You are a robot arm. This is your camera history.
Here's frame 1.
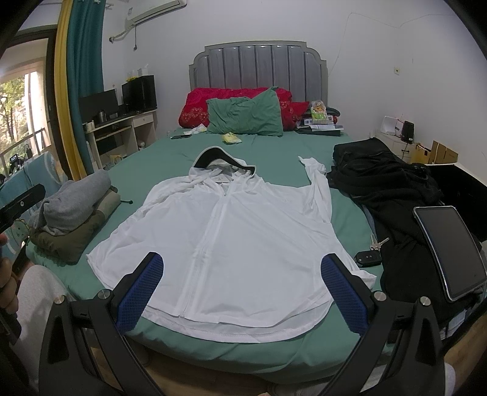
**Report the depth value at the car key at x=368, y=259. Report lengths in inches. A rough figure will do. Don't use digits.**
Twelve inches.

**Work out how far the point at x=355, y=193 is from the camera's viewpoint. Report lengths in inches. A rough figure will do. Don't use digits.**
Twenty inches.

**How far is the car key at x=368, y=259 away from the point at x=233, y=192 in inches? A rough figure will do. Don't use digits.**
Sixteen inches.

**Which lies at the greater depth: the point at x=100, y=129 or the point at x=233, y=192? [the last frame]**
The point at x=100, y=129.

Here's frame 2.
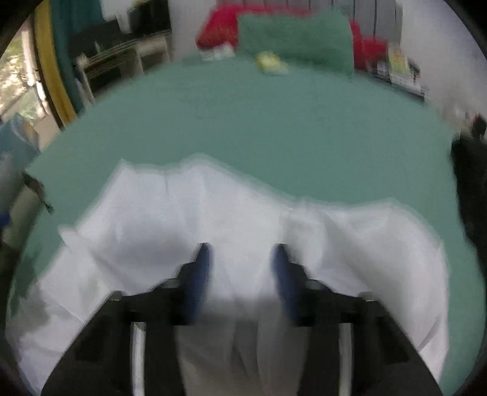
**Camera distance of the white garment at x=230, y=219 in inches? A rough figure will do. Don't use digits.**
Five inches.

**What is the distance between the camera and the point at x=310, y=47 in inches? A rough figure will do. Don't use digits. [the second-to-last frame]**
Fifty-two inches.

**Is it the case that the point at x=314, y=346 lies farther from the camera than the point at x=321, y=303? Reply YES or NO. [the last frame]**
NO.

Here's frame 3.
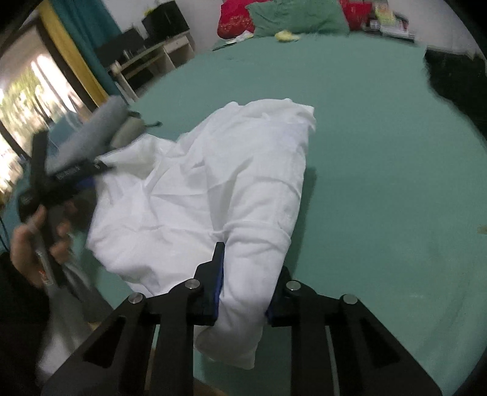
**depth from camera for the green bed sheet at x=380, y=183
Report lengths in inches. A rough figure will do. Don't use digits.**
Six inches.

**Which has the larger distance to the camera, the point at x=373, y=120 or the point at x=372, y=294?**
The point at x=373, y=120.

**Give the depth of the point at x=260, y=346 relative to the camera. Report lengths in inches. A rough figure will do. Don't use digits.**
Five inches.

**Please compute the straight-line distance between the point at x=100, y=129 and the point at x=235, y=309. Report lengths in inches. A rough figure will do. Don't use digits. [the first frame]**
Seventy-eight inches.

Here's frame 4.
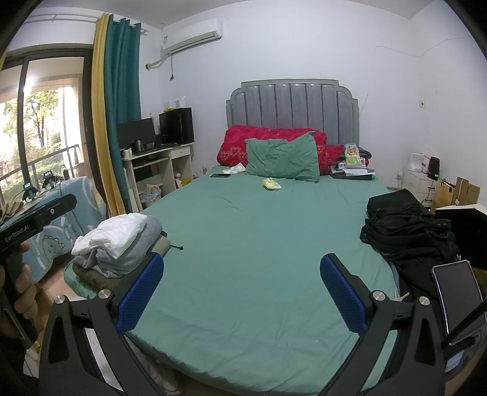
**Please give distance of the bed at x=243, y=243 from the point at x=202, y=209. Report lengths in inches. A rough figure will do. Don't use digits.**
Fifteen inches.

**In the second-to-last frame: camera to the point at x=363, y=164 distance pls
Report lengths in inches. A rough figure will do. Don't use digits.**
Seven inches.

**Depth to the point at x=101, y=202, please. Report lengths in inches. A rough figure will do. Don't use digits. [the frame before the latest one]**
Eight inches.

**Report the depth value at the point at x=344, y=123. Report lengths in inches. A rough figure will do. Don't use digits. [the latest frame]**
Sixty-four inches.

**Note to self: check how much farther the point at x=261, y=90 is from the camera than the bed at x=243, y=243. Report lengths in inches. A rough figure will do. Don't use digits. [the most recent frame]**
Forty-three inches.

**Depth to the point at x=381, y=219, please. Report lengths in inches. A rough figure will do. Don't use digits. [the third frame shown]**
Five inches.

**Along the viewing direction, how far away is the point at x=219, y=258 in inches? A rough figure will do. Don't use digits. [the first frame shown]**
Fourteen inches.

